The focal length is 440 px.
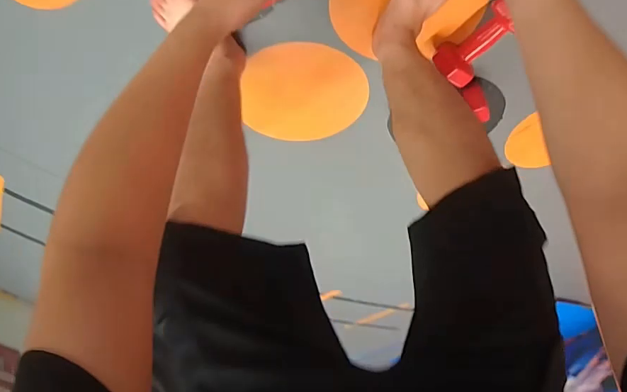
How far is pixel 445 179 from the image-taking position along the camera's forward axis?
525 mm

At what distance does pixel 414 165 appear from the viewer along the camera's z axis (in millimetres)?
566

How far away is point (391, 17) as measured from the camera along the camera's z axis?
68.3 centimetres

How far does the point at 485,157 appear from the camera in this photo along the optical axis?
20.34 inches

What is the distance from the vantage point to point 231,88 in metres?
0.67

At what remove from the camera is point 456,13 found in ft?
2.52

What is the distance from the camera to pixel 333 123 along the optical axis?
96.6 cm

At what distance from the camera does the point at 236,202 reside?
0.60 metres

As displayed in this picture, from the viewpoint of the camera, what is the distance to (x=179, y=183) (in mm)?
538

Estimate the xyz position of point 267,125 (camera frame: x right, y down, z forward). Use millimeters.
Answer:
(-106, -156, 973)
